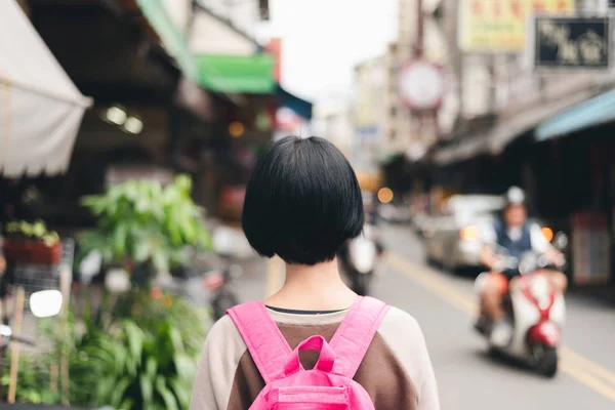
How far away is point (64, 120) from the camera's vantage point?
491 cm

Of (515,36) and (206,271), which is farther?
(515,36)

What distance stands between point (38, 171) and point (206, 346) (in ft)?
10.0

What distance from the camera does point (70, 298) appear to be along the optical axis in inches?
280

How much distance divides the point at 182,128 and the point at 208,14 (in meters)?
7.51

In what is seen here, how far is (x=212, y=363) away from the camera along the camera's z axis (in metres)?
2.07

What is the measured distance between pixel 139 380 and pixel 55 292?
1.73 m

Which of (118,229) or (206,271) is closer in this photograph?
(118,229)

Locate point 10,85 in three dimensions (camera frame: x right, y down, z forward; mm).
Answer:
(-1518, -611, 4105)

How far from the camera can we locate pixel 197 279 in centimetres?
1001

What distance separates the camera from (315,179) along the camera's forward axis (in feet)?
6.86

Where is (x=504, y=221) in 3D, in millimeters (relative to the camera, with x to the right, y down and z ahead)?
(2217, 190, 9016)

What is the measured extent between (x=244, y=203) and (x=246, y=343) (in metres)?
0.40

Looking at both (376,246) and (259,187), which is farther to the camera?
(376,246)

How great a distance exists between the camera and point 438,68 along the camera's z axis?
33.4 metres

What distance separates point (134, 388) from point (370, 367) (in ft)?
13.3

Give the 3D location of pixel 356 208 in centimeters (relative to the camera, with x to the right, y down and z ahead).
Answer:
(13, 1, 219)

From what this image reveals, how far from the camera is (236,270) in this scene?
45.7ft

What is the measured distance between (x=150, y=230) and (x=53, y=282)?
1405mm

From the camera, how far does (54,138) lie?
4.86 meters

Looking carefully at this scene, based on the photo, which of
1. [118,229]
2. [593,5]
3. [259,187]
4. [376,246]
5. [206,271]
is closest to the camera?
[259,187]

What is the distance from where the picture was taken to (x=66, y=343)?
5988mm

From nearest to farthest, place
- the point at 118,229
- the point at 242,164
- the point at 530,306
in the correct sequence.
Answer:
1. the point at 118,229
2. the point at 530,306
3. the point at 242,164
